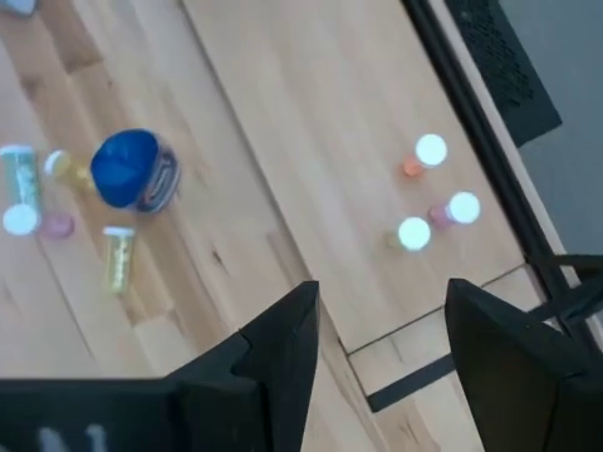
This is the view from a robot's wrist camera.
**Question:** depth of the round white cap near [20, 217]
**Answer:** Roughly 33.8 cm from the viewpoint.

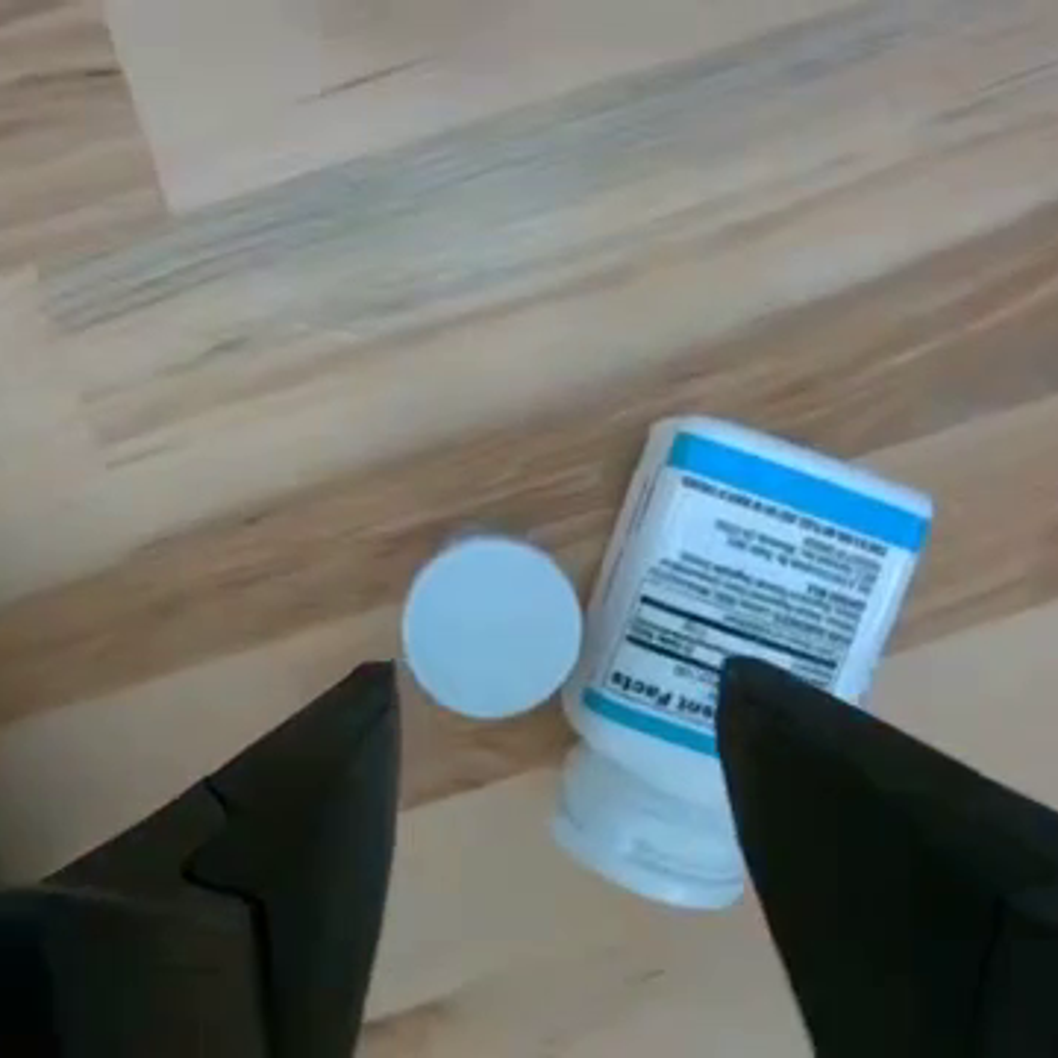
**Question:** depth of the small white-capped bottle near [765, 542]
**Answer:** Roughly 16.3 cm from the viewpoint.

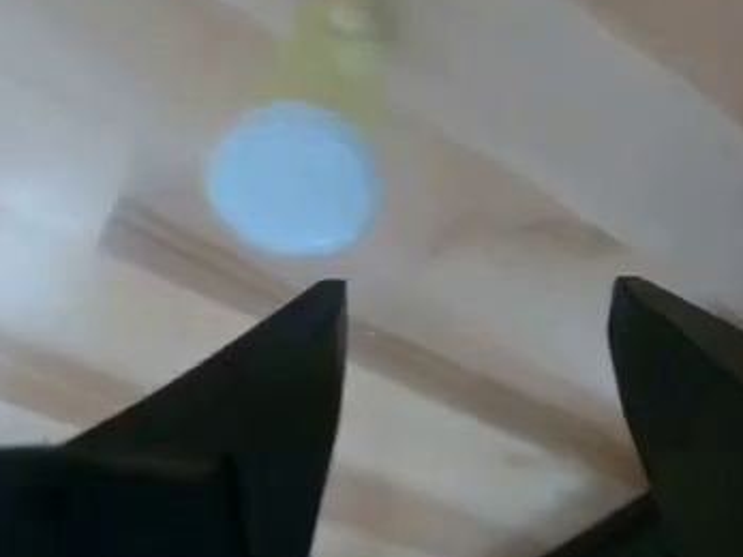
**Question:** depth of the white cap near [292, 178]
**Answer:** Roughly 10.8 cm from the viewpoint.

